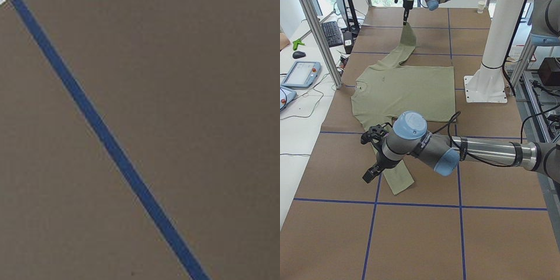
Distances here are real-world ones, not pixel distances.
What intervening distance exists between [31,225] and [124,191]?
8.1 cm

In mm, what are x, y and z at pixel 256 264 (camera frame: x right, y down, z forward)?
(81, 88, 465)

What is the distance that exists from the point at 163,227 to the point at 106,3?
0.695 feet

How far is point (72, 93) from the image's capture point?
56.9cm

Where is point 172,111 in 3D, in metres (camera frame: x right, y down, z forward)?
(0.026, -0.022, 0.531)

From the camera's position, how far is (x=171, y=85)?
54.0cm

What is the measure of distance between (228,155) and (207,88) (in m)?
0.06

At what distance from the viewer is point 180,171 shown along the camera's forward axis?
1.674 feet

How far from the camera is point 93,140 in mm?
546

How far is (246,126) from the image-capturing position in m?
0.51

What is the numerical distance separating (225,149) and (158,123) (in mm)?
61

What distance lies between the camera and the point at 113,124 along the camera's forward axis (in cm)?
54.5

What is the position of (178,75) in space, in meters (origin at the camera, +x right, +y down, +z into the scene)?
(0.031, -0.052, 0.542)

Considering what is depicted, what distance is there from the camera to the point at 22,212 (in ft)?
1.78

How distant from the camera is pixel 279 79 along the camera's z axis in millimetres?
511

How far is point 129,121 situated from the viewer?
1.775 ft

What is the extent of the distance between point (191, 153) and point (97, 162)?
0.08 m
